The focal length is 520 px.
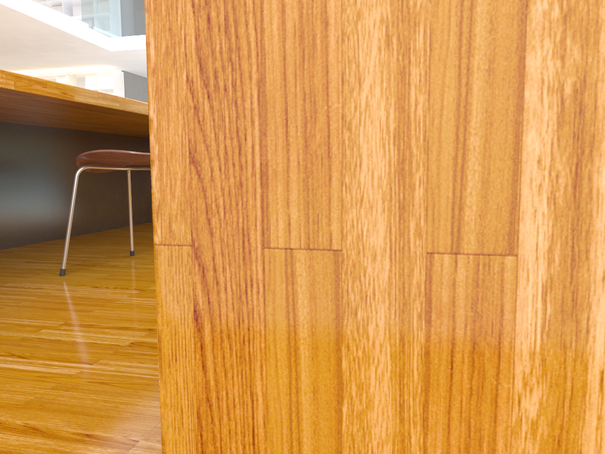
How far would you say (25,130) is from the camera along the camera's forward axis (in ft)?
7.92

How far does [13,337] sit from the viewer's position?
107cm

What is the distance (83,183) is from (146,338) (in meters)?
2.01

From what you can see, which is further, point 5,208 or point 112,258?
point 5,208

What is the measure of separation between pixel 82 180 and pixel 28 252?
0.69 meters

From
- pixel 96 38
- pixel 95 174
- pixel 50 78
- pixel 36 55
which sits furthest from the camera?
pixel 50 78

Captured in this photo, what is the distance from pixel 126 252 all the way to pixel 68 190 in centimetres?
76

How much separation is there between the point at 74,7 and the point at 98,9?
4.89 metres

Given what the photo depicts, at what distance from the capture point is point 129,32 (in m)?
8.73

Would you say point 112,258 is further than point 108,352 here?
Yes

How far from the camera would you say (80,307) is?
130cm

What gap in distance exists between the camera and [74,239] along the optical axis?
264 cm

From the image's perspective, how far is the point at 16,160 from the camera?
237 centimetres

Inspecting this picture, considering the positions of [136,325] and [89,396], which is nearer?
[89,396]

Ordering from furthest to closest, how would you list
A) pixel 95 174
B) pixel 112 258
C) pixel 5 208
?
pixel 95 174 → pixel 5 208 → pixel 112 258

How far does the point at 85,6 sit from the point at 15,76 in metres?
8.66

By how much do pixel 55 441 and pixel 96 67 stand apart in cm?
1067

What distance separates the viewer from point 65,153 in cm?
268

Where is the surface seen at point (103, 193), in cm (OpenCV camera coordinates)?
(-114, -19, 299)

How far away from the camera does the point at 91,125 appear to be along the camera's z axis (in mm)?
2517

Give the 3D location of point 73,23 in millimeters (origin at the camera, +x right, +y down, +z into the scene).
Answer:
(-3464, -3071, 7927)

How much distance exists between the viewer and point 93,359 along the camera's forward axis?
3.09ft

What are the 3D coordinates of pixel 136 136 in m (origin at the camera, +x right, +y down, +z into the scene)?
(-1.05, -0.57, 3.30)
